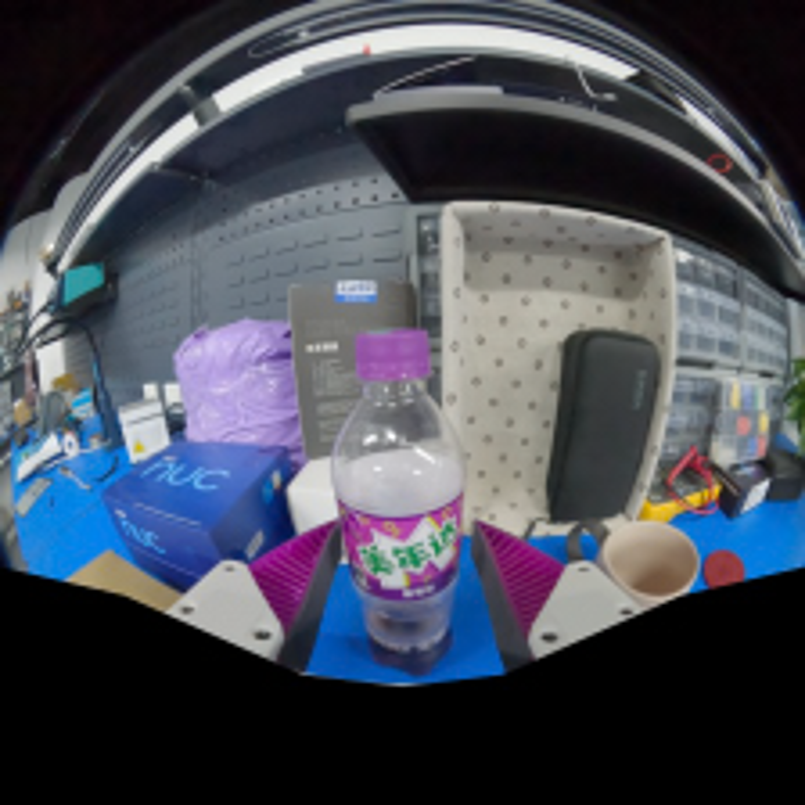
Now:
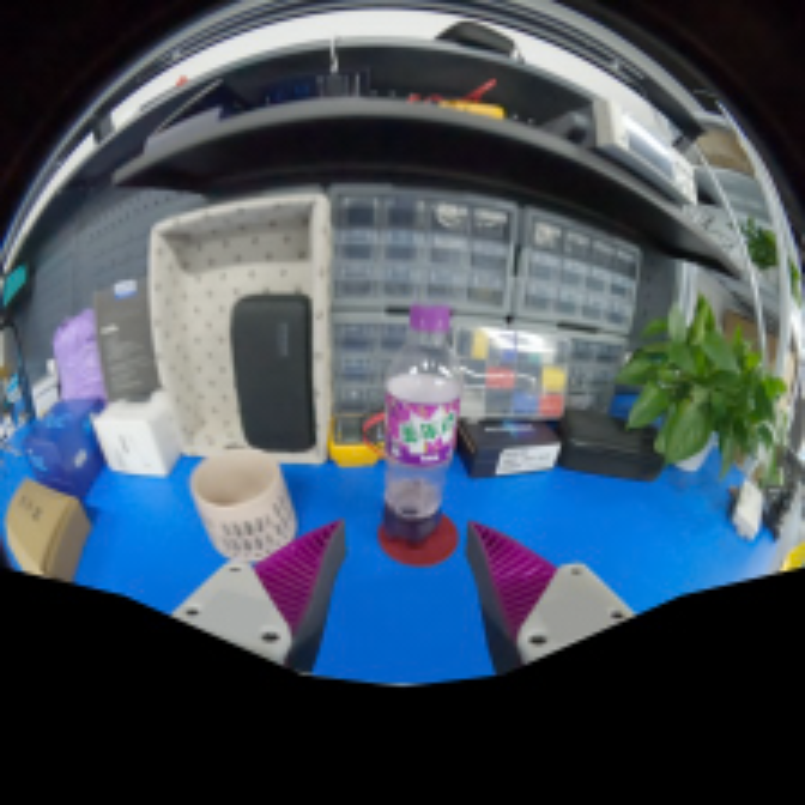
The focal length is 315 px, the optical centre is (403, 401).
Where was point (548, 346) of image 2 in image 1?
[761, 394]
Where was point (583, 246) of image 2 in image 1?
[765, 300]
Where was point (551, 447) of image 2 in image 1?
[764, 483]
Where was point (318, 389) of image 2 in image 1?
[657, 446]
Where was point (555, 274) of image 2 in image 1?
[756, 327]
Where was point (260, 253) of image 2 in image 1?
[574, 281]
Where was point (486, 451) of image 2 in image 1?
[744, 493]
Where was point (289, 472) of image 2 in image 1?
hidden
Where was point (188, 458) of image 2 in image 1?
hidden
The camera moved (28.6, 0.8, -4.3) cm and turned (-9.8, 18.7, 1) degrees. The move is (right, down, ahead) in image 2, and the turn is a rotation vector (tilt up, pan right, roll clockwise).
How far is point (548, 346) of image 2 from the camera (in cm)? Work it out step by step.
Match in image 1: (761, 394)
Lens distortion: too large to triangulate
Estimated depth ≈ 44.5 cm
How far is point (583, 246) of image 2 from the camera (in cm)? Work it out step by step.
Match in image 1: (765, 300)
Lens distortion: too large to triangulate
Estimated depth ≈ 41.3 cm
